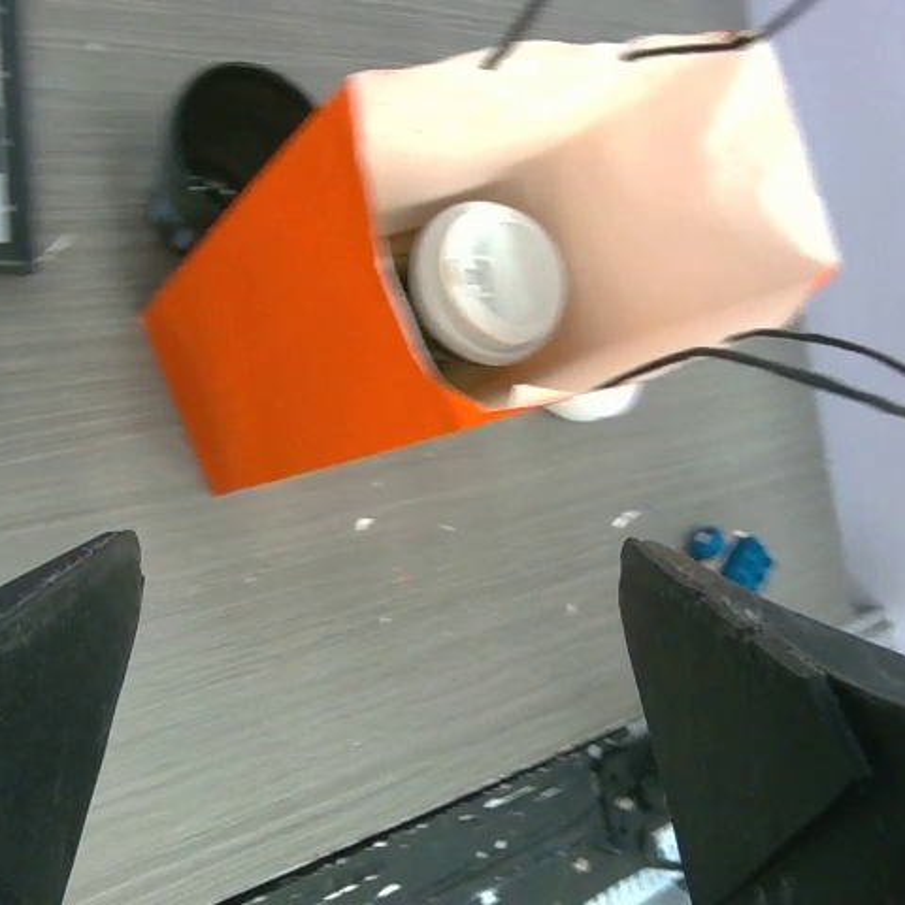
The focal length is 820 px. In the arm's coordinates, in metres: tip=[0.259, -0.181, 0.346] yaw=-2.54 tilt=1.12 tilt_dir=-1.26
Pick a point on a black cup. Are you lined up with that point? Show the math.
Black cup: pixel (244, 108)
Where the gripper would land, going straight down: (61, 581)
Error right in the picture ≈ 0.059 m
Error up in the picture ≈ 0.246 m
Picture right, in the arm's axes = (cos(yaw), sin(yaw)) = (cos(-2.54), sin(-2.54)) = (-0.824, -0.566)
Picture up, in the arm's axes = (-sin(yaw), cos(yaw)) = (0.566, -0.824)
Move = error right · picture right + error up · picture up = 0.059 · (-0.824, -0.566) + 0.246 · (0.566, -0.824) = (0.091, -0.236) m
Target = tip + move = (0.259, -0.181) + (0.091, -0.236) = (0.350, -0.417) m
Distance to move = √(0.091² + (-0.236)²) = 0.253 m
Lined up (within 0.02 m)? 0.253 ≥ 0.02, so no
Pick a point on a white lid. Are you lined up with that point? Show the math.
White lid: pixel (483, 263)
Where the gripper would land, going straight down: (61, 581)
Error right in the picture ≈ 0.178 m
Error up in the picture ≈ 0.168 m
Picture right, in the arm's axes = (cos(yaw), sin(yaw)) = (cos(-2.54), sin(-2.54)) = (-0.824, -0.566)
Picture up, in the arm's axes = (-sin(yaw), cos(yaw)) = (0.566, -0.824)
Move = error right · picture right + error up · picture up = 0.178 · (-0.824, -0.566) + 0.168 · (0.566, -0.824) = (-0.052, -0.239) m
Target = tip + move = (0.259, -0.181) + (-0.052, -0.239) = (0.207, -0.420) m
Distance to move = √((-0.052)² + (-0.239)²) = 0.245 m
Lined up (within 0.02 m)? 0.245 ≥ 0.02, so no
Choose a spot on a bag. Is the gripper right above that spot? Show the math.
Bag: pixel (634, 140)
Where the gripper would land, going straight down: (61, 581)
Error right in the picture ≈ 0.218 m
Error up in the picture ≈ 0.215 m
Picture right, in the arm's axes = (cos(yaw), sin(yaw)) = (cos(-2.54), sin(-2.54)) = (-0.824, -0.566)
Picture up, in the arm's axes = (-sin(yaw), cos(yaw)) = (0.566, -0.824)
Move = error right · picture right + error up · picture up = 0.218 · (-0.824, -0.566) + 0.215 · (0.566, -0.824) = (-0.058, -0.301) m
Target = tip + move = (0.259, -0.181) + (-0.058, -0.301) = (0.201, -0.482) m
Distance to move = √((-0.058)² + (-0.301)²) = 0.307 m
Lined up (within 0.02 m)? 0.307 ≥ 0.02, so no
